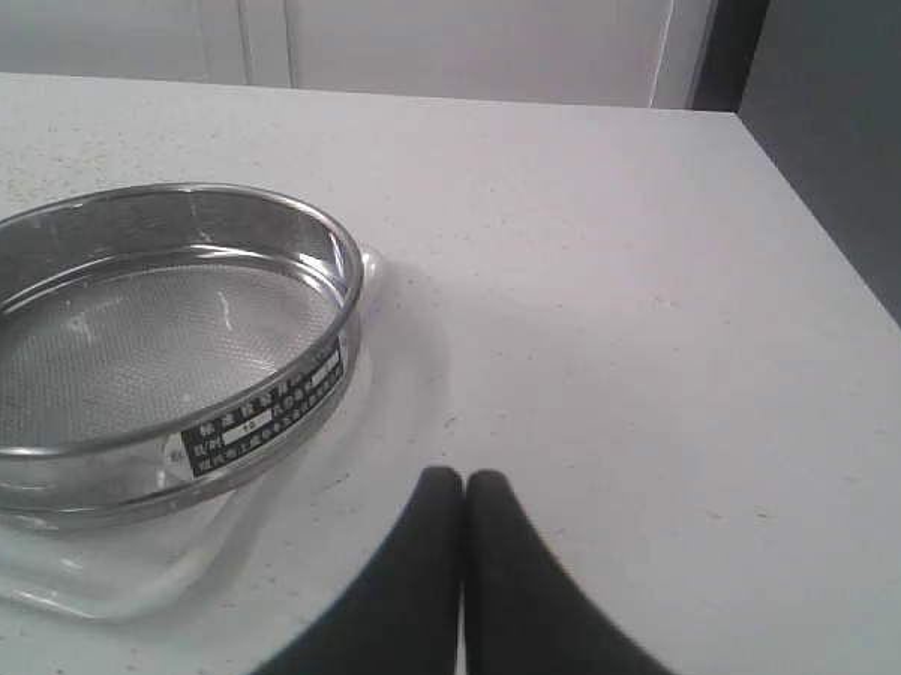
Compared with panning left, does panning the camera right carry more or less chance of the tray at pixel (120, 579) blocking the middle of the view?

less

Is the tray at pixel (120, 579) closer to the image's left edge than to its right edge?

yes

